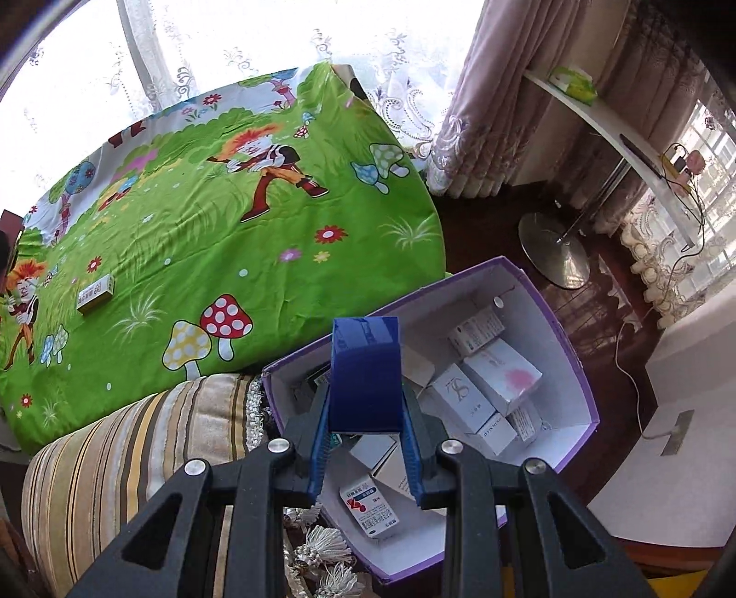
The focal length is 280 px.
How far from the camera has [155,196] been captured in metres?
0.35

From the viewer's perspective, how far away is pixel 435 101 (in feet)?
2.60

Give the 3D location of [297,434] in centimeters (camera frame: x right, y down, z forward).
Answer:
(-2.1, 3.8, 8.6)

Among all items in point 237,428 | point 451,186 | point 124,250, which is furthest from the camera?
point 451,186

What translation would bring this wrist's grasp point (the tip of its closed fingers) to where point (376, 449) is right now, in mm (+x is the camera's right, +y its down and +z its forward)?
(14, 108, 161)

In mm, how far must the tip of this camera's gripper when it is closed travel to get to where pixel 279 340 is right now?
162

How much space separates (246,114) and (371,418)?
61.3 cm

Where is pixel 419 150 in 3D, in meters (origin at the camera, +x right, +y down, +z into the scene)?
(0.235, -0.693, 1.006)

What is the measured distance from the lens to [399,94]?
0.72m

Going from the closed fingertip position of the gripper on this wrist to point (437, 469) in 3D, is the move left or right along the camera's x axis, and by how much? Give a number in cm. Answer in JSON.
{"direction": "right", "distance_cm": 2.1}

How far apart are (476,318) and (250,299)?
279 mm

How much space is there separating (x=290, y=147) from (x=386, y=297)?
1.023 ft

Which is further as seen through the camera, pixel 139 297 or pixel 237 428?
pixel 139 297

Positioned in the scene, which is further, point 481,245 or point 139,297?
point 481,245

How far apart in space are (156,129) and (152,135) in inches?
0.75

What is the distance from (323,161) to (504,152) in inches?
33.42

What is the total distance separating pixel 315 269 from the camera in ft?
0.98

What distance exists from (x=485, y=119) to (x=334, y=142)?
0.66 metres

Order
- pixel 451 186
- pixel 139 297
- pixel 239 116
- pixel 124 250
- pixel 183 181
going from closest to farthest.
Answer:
pixel 139 297 < pixel 124 250 < pixel 183 181 < pixel 239 116 < pixel 451 186

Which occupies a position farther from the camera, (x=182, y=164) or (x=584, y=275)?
(x=584, y=275)

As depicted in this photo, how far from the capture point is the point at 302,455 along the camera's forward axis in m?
0.08

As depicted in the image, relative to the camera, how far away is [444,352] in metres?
0.37

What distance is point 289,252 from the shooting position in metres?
0.31

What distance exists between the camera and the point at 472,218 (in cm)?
111.7

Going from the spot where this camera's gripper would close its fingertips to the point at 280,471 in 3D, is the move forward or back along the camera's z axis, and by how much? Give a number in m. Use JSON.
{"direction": "back", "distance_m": 0.059}

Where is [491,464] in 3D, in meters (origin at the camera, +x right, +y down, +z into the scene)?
(0.038, 0.043, 0.070)

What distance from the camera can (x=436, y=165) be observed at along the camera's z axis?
0.95 m
